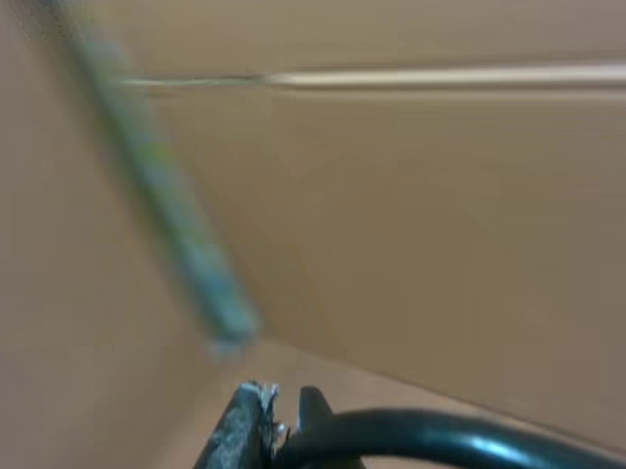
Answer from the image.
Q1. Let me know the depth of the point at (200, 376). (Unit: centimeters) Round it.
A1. 77 centimeters

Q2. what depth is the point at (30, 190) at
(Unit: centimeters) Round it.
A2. 51 centimeters

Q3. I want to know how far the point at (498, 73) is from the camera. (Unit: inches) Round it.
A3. 14 inches

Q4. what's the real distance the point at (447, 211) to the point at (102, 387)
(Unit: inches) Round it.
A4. 18 inches

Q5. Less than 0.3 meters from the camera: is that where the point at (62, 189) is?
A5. no

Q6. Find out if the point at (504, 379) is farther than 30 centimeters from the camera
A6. yes

